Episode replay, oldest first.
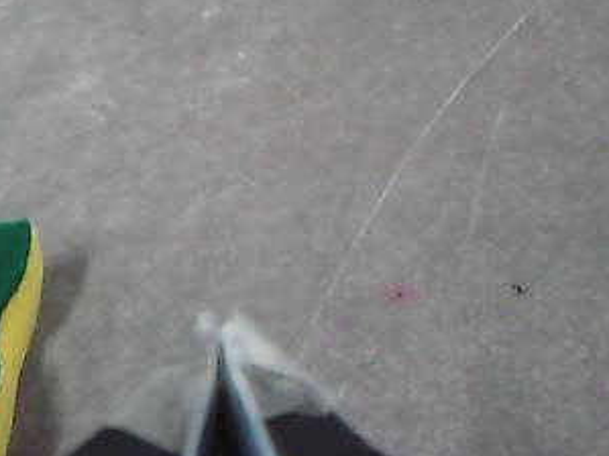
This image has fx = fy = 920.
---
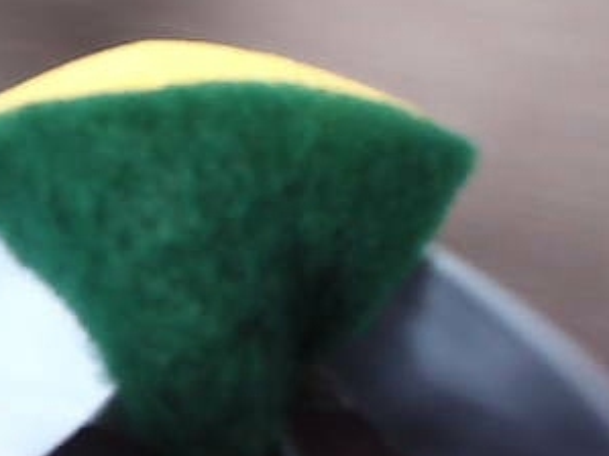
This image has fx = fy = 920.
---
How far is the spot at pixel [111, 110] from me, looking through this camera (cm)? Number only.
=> 9.1
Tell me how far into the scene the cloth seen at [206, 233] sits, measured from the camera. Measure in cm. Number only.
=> 9.0
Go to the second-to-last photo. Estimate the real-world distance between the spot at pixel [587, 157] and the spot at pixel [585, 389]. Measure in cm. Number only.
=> 10.9
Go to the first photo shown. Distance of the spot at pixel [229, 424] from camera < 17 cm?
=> Yep.
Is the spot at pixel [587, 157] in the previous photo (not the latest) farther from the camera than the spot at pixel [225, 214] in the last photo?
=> Yep.
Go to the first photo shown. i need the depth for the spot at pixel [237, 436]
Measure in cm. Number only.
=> 10.8
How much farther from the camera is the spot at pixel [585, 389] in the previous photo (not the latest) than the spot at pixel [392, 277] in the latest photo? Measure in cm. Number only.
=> 15.7
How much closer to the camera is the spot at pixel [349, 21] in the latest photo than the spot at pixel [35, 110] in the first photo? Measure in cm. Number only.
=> 17.6
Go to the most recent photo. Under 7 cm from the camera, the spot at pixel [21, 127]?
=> Nope.
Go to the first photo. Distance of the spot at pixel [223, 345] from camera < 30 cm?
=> Yep.
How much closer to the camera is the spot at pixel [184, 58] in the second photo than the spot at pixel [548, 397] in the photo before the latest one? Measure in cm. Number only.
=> 16.6
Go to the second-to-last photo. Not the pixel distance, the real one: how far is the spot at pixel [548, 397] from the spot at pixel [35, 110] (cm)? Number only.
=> 29.8
